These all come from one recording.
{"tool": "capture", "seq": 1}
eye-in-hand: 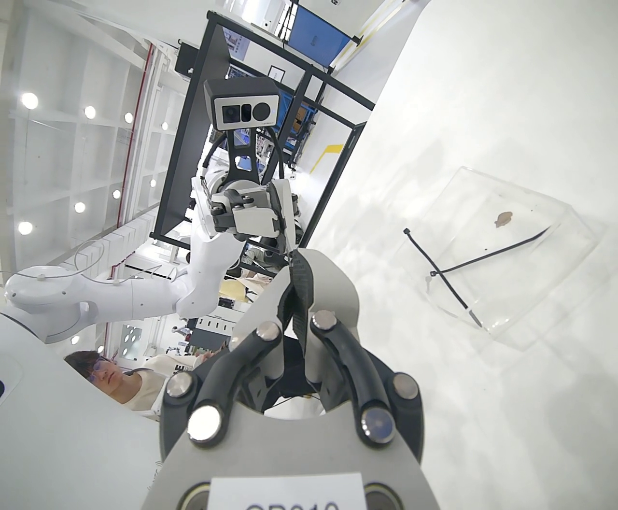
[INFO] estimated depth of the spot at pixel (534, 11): 21 cm
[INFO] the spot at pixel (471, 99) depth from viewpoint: 27 cm
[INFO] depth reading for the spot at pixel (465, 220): 22 cm
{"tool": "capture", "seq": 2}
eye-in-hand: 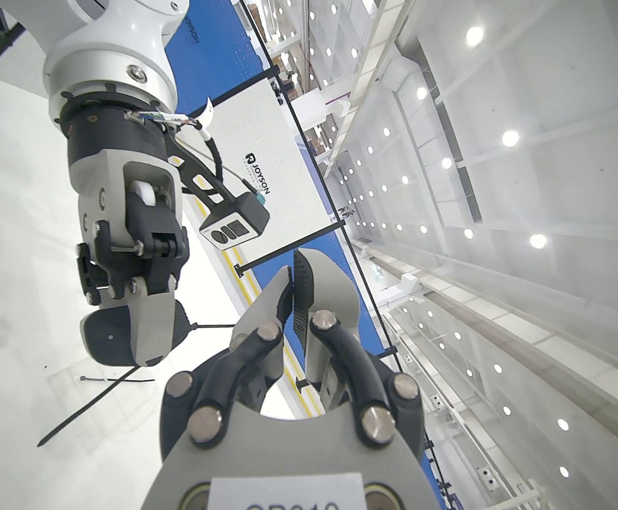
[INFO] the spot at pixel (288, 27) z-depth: 370 cm
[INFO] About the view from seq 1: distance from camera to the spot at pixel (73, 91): 219 cm
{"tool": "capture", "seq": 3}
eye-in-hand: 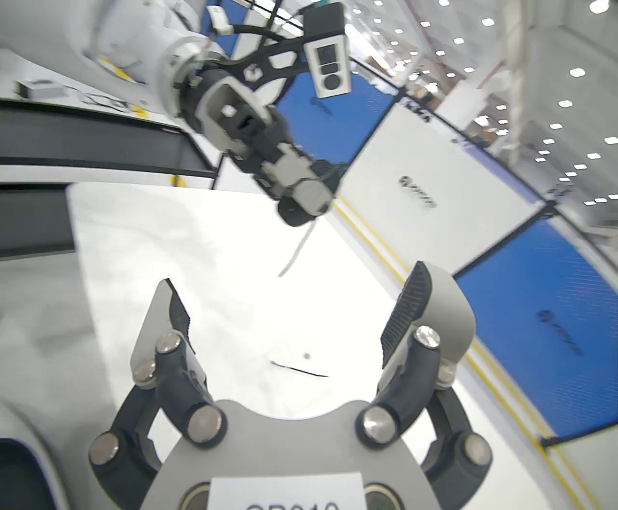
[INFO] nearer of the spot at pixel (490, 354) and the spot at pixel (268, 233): the spot at pixel (268, 233)
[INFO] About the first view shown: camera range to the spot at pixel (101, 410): 33 cm
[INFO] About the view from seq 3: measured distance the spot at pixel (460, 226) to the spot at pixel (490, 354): 69 cm
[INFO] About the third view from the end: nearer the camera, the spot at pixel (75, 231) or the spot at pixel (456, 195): the spot at pixel (456, 195)
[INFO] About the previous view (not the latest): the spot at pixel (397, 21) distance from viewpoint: 236 cm
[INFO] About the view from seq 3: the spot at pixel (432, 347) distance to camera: 7 cm
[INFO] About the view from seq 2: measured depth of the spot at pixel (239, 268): 139 cm
